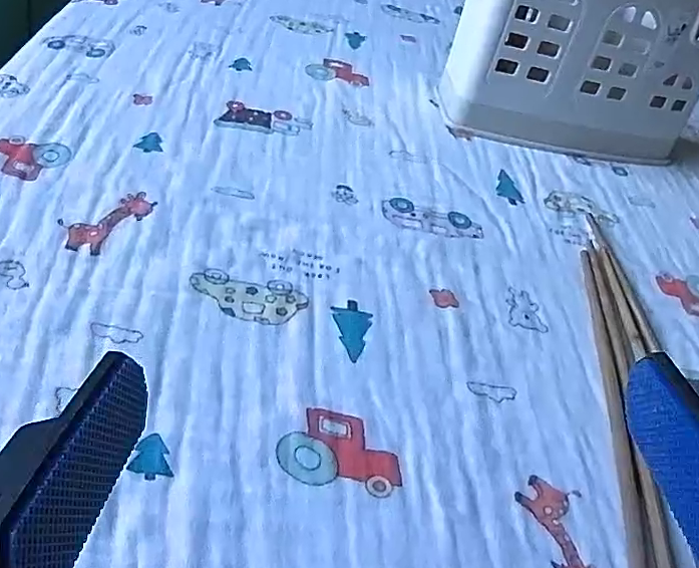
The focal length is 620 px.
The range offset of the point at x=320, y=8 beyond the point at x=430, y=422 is 25.0 centimetres.
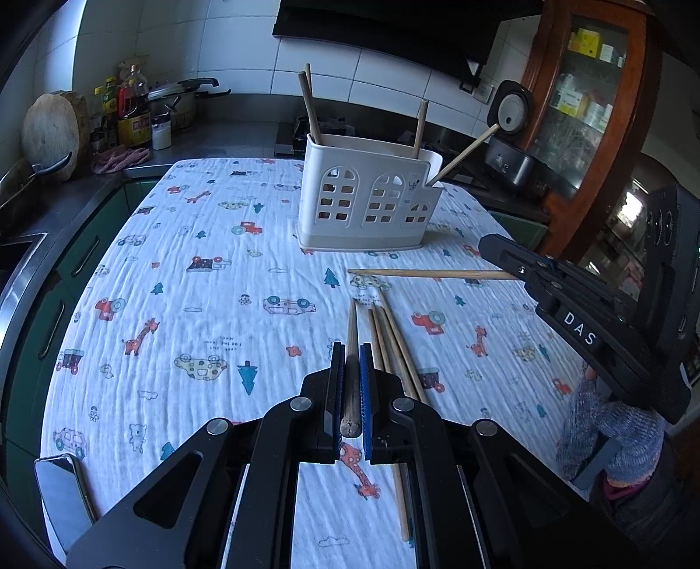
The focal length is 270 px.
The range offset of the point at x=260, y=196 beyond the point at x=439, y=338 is 14.6 centimetres.
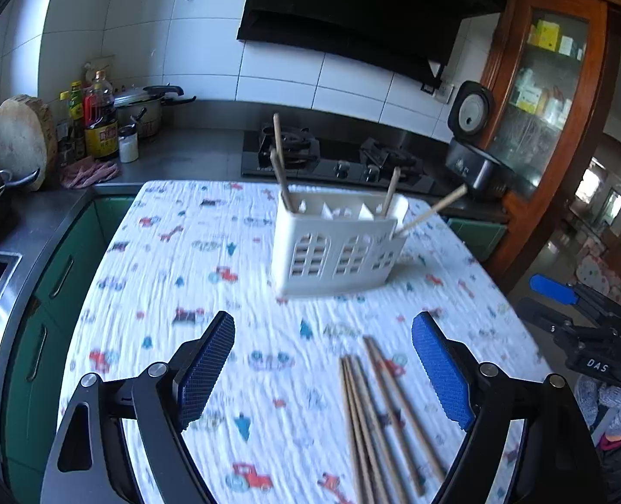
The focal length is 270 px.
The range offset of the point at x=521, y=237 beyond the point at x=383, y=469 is 70.0 centimetres.
